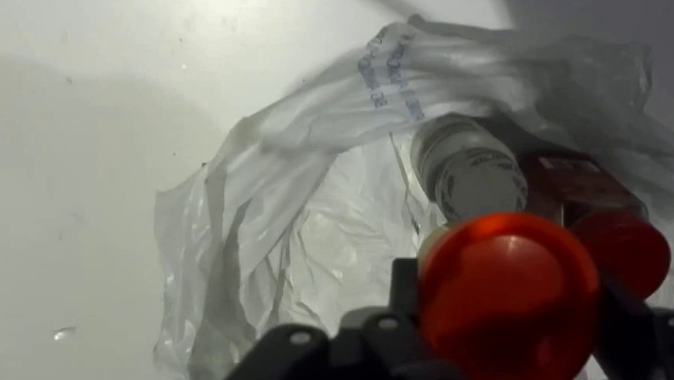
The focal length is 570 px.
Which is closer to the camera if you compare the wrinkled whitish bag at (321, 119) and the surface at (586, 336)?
surface at (586, 336)

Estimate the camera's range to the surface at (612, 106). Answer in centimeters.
24.3

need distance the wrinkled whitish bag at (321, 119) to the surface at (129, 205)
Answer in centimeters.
15.3

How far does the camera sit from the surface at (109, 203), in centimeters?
35.3

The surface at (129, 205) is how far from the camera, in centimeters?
35.3

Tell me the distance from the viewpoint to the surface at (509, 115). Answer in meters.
0.262

